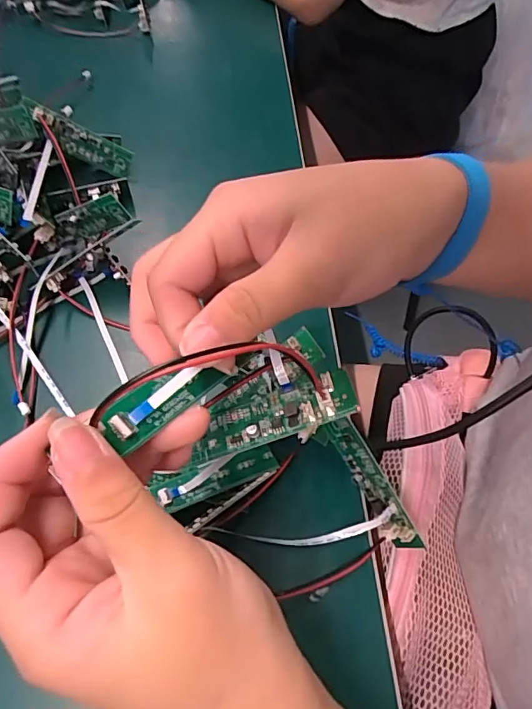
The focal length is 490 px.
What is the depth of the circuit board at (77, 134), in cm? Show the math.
Edges: (25, 103), (132, 161)
Actual size: about 9.3 cm
Size in the image = sqrt((132 - 25)^2 + (161 - 103)^2) = 122 px
Distance from the camera = focal length * actual size / size in the image = 490 * 9.3 / 122 = 37.4 cm
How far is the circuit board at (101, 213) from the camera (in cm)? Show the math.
Edges: (56, 228), (122, 204)
Actual size: about 4.5 cm
Size in the image = sqrt((122 - 56)^2 + (228 - 204)^2) = 70 px
Distance from the camera = focal length * actual size / size in the image = 490 * 4.5 / 70 = 31.5 cm
